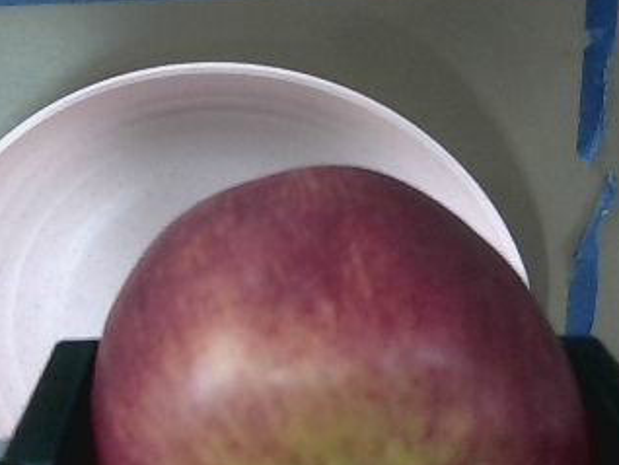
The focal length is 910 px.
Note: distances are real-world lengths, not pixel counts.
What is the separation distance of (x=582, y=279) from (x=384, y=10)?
11.3cm

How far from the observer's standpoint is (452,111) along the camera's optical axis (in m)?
0.290

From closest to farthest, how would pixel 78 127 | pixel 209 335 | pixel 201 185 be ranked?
pixel 209 335, pixel 78 127, pixel 201 185

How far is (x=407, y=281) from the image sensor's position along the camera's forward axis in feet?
0.399

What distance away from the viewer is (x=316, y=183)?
0.139 metres

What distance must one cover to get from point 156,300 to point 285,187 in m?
0.027

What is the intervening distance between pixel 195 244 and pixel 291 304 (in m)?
0.022

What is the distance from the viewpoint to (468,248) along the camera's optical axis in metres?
0.134

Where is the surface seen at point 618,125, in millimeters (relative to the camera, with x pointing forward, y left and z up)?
(294, -98, 34)

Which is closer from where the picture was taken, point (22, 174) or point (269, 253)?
point (269, 253)

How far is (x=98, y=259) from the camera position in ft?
0.980

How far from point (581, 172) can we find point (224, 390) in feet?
0.695

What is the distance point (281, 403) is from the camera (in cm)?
11.4

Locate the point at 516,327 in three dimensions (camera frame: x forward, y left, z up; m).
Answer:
(0.126, -0.028, -0.013)

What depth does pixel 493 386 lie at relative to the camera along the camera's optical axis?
0.118m

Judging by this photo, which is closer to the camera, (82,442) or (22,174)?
(82,442)

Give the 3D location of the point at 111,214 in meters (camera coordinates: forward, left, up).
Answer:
(0.292, 0.064, 0.006)

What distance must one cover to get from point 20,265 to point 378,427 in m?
0.209

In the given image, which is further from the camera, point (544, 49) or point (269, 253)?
point (544, 49)

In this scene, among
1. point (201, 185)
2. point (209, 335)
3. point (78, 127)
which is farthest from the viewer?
point (201, 185)

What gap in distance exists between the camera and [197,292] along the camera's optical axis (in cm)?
12.4

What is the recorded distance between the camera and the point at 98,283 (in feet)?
0.989
